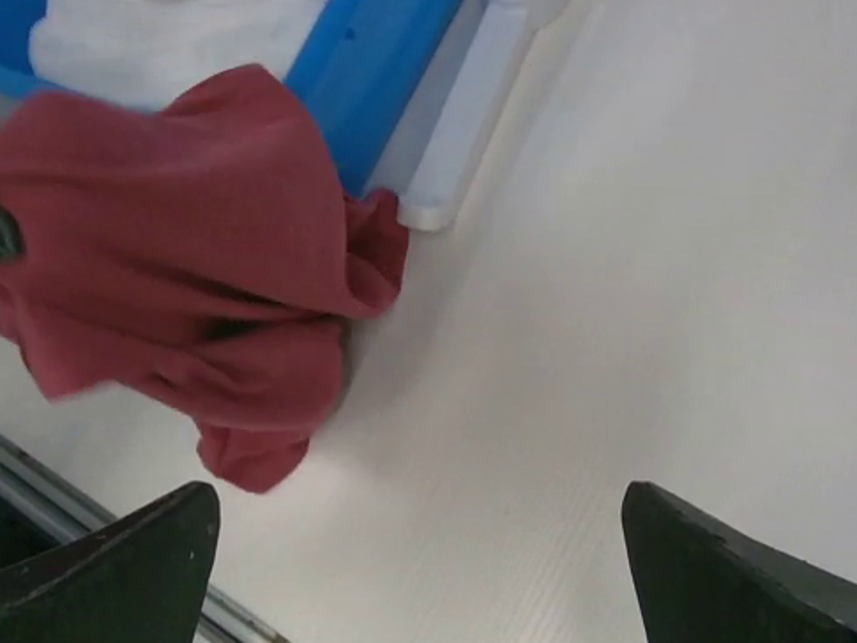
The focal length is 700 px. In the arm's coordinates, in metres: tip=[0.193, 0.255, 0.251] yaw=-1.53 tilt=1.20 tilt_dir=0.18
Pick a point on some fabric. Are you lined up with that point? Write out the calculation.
Fabric: at (198, 265)
Where the gripper would land, going straight down: (577, 566)
Error right in the image ≈ -0.120 m
Error up in the image ≈ 0.108 m
Image right, in the arm's axes = (cos(yaw), sin(yaw)) = (cos(-1.53), sin(-1.53)) = (0.041, -0.999)
Image up, in the arm's axes = (-sin(yaw), cos(yaw)) = (0.999, 0.041)
Move = error right × image right + error up × image up = -0.120 × (0.041, -0.999) + 0.108 × (0.999, 0.041) = (0.103, 0.124) m
New position = tip + move = (0.193, 0.255) + (0.103, 0.124) = (0.296, 0.379) m
Distance to move = √(0.103² + 0.124²) = 0.161 m
Lined up (within 0.02 m)? 0.161 ≥ 0.02, so no
